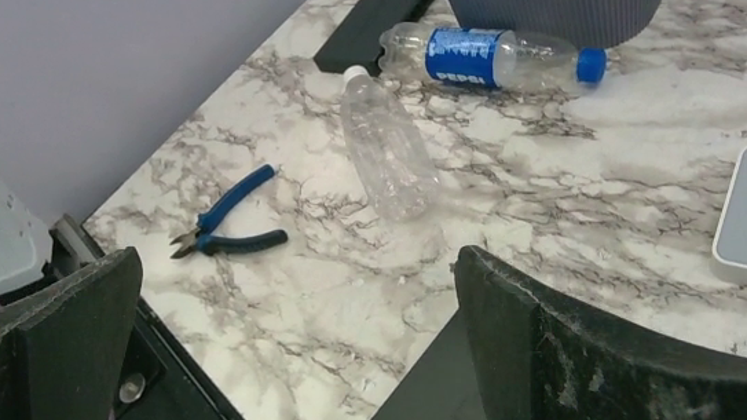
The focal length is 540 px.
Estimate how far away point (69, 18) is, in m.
0.723
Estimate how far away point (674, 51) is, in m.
0.488
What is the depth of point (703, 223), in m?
0.383
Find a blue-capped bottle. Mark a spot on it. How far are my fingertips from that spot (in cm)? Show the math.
Where the fingertips would meet: at (295, 260), depth ≈ 14.9 cm
Blue-capped bottle: at (527, 62), depth ≈ 51.3 cm
Ahead = object depth − fingertip depth = 51.3 − 14.9 = 36.4 cm
Right of the fingertips ≈ 20.7 cm
Down from the fingertips ≈ -14.1 cm
Total distance = √(ahead² + right² + down²) = √(36.4² + 20.7² + (-14.1)²) = 44.2 cm
